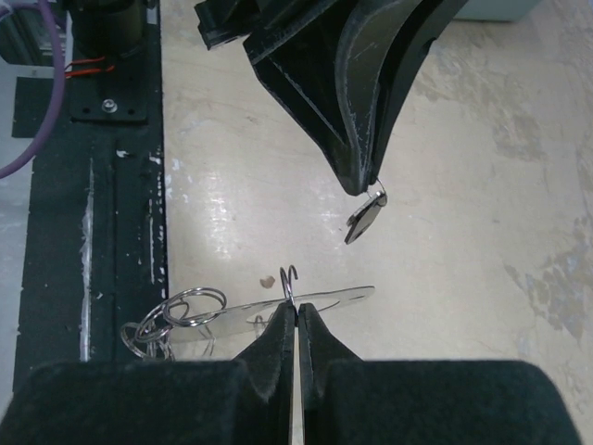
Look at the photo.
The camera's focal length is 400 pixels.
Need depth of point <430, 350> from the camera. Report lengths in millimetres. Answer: 395 mm
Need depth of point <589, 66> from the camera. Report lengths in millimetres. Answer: 626 mm
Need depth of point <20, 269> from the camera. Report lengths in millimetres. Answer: 330 mm
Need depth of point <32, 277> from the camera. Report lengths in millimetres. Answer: 330 mm
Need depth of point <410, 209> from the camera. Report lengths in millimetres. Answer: 447 mm
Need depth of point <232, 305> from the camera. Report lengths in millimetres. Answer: 366 mm
